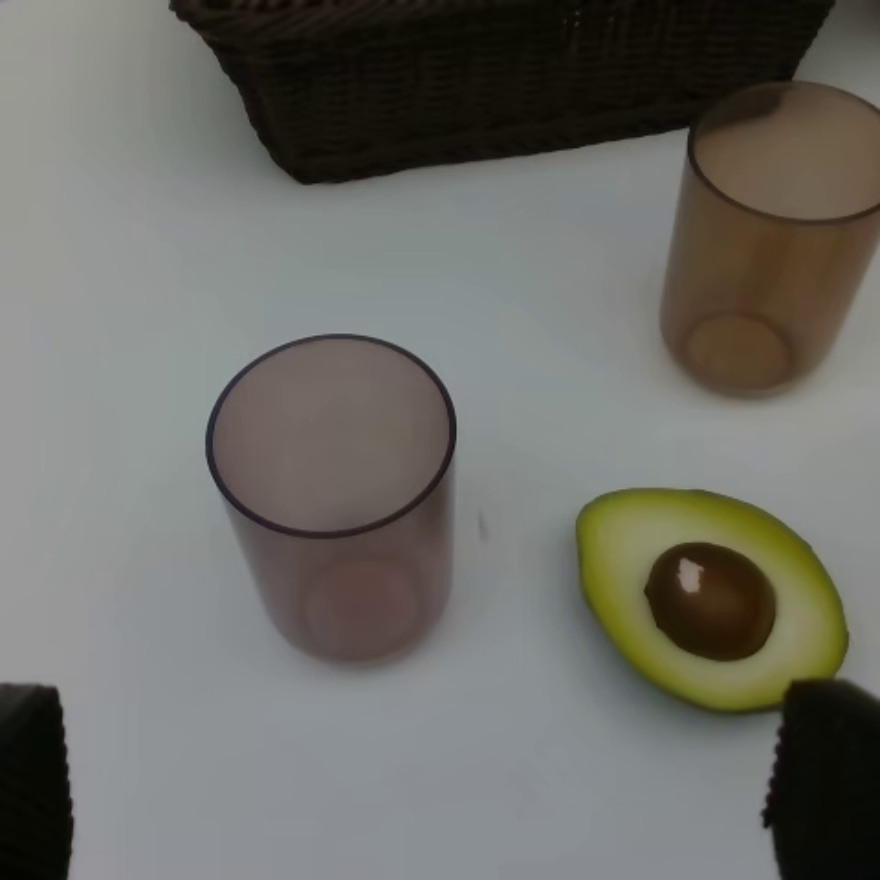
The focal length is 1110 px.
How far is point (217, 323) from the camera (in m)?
0.48
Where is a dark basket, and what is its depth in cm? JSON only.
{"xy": [358, 87], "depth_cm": 46.9}
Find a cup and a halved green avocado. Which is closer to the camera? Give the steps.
Cup: pixel (330, 435), depth ≈ 37.3 cm
Halved green avocado: pixel (721, 605), depth ≈ 33.8 cm
Depths: 33.8 < 37.3
Closer to the camera: halved green avocado
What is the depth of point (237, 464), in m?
0.34
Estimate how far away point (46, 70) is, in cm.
58.2
